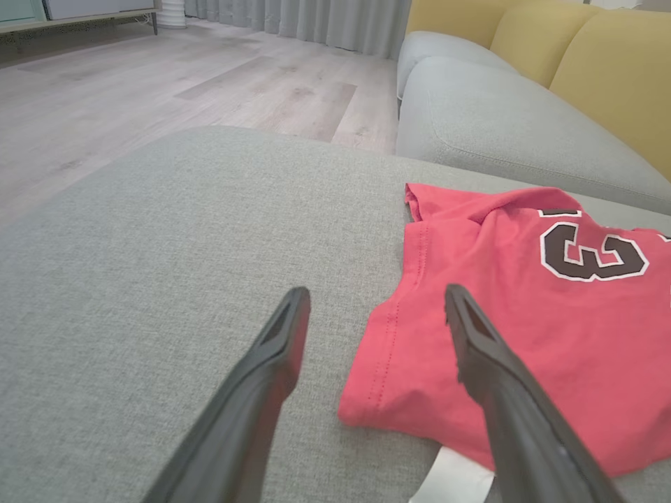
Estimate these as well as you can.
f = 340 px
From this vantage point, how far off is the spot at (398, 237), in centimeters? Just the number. 27.3
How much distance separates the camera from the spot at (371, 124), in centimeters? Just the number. 167.6
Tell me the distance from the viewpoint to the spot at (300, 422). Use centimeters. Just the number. 16.0
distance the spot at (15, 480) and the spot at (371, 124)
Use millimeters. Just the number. 1720
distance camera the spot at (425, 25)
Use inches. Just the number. 95.9
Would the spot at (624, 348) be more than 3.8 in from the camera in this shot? Yes
